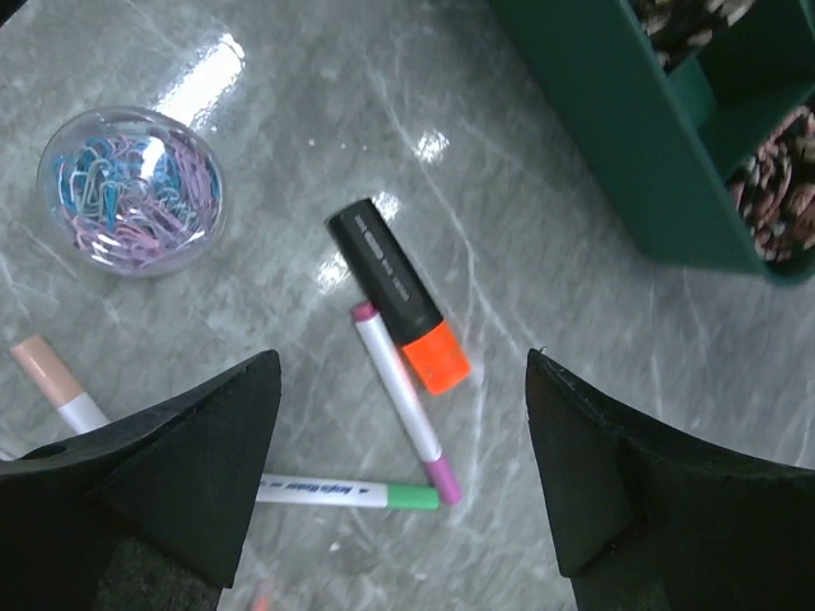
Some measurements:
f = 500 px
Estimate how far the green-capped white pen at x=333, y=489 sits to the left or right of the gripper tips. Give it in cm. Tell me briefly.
3.8 centimeters left, approximately.
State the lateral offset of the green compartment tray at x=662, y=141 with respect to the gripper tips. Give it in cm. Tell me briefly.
Approximately 11.8 centimeters right.
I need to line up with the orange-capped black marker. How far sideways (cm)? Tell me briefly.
Roughly 0.5 centimeters left for the orange-capped black marker.
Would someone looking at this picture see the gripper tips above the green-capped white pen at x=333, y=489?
Yes.
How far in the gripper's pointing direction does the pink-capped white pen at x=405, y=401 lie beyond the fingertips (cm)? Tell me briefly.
Approx. 4.7 centimeters.
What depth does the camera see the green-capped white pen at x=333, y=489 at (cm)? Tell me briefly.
It's roughly 25.6 centimeters from the lens.
